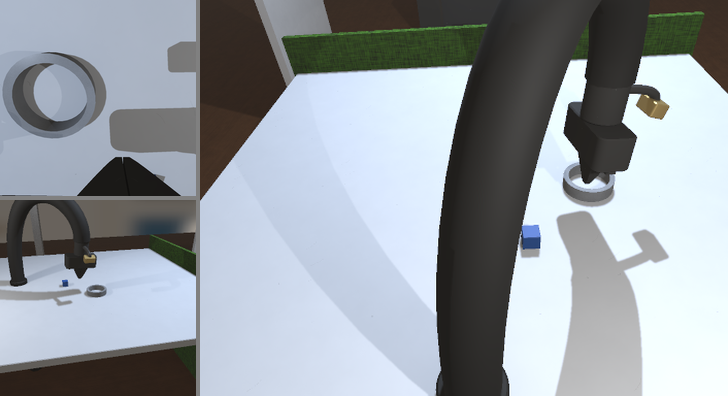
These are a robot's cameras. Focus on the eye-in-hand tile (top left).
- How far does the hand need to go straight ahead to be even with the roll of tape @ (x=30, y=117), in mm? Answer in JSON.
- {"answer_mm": 48}
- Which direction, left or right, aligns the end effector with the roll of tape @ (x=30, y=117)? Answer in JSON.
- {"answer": "left"}
